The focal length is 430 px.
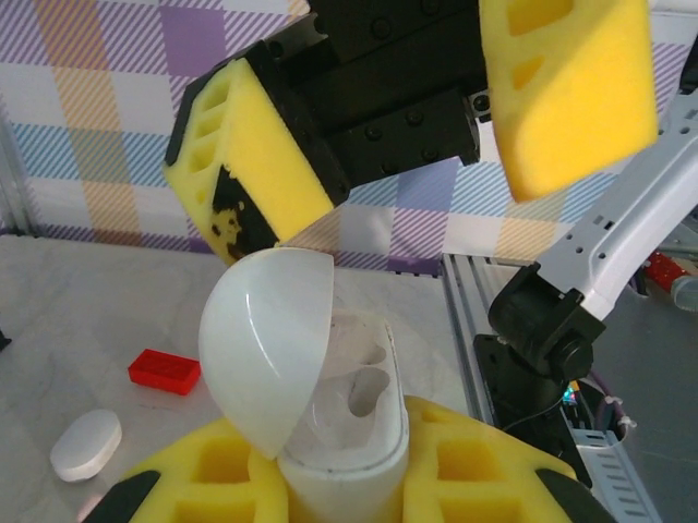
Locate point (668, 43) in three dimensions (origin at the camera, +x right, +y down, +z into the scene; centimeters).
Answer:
(42.7, -28.9, 55.7)

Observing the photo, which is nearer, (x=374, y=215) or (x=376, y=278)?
(x=376, y=278)

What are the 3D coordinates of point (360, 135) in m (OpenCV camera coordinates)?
(0.006, -0.046, 0.155)

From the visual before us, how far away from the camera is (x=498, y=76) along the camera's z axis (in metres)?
0.071

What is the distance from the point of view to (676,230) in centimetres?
87.5

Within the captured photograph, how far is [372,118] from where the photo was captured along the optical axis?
0.498ft

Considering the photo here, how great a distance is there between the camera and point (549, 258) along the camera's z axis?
15.03 inches

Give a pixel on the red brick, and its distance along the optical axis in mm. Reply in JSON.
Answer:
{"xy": [164, 372], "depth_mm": 431}

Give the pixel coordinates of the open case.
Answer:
(327,371)

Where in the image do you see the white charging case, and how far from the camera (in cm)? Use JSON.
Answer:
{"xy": [347, 447], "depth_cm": 5.8}

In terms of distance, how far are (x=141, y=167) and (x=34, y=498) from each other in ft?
1.647

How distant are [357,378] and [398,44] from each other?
10.9cm

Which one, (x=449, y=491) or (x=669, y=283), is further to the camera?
(x=669, y=283)

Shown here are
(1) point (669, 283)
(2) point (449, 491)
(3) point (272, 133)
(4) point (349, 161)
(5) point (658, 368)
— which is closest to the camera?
(2) point (449, 491)

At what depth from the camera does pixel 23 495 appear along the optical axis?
1.113ft

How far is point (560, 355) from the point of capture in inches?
14.05

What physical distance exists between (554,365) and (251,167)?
1.120 ft

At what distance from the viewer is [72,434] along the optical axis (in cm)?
36.0

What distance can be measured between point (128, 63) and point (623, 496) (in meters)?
0.783

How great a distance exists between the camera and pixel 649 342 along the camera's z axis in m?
0.556
